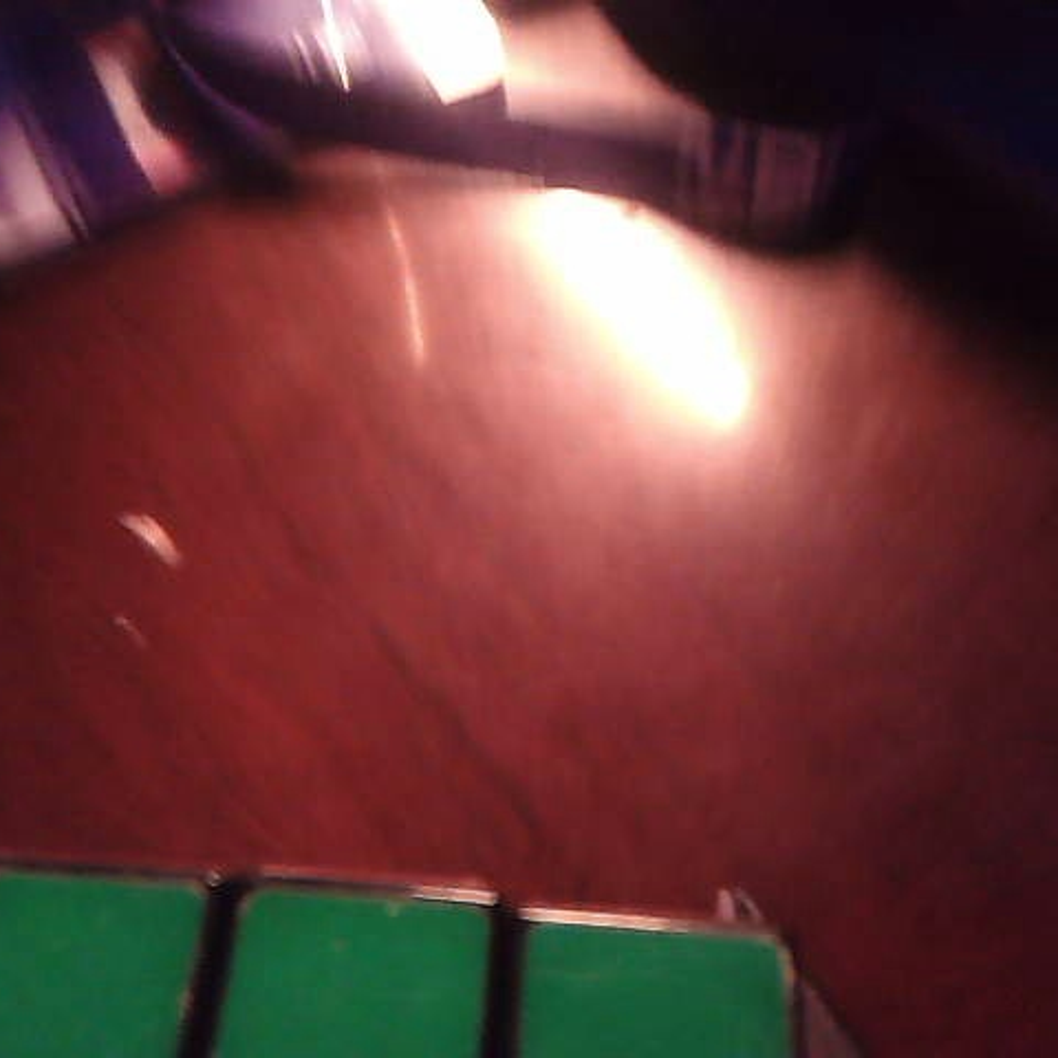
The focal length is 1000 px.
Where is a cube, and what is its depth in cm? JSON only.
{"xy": [362, 970], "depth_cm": 6.6}
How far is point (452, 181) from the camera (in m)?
0.18
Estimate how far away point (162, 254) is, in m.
0.18
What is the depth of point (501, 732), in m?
0.14
